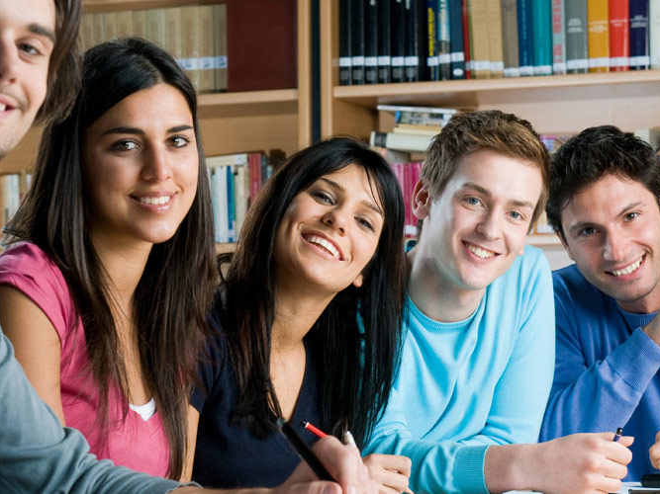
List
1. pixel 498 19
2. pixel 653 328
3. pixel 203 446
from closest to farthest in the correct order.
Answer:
pixel 203 446
pixel 653 328
pixel 498 19

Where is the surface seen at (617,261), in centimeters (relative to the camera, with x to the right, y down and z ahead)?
(57, 3, 192)

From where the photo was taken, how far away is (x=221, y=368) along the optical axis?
1.57 meters

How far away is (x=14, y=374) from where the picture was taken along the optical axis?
3.28 ft

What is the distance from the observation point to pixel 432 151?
194 centimetres

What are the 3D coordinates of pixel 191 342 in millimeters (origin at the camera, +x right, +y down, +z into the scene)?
(-214, 147, 1475)

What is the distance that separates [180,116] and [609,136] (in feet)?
3.33

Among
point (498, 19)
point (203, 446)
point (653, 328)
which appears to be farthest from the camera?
point (498, 19)

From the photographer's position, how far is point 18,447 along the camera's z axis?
99cm

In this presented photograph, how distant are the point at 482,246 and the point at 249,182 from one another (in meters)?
1.60

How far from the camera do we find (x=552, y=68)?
3.03m

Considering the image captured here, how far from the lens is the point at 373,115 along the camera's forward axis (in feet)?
11.1

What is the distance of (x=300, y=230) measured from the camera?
1.66 metres

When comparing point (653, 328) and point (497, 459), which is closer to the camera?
point (497, 459)

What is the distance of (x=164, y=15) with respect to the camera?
3316 millimetres

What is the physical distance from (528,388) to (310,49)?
1.68 m

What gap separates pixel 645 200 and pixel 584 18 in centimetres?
120

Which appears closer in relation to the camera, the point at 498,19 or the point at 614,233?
the point at 614,233

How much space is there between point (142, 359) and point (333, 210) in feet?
1.43

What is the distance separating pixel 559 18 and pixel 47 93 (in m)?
2.34

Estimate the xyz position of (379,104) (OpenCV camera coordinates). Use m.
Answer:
(0.17, -0.49, 3.29)

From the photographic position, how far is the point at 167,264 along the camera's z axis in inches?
58.9
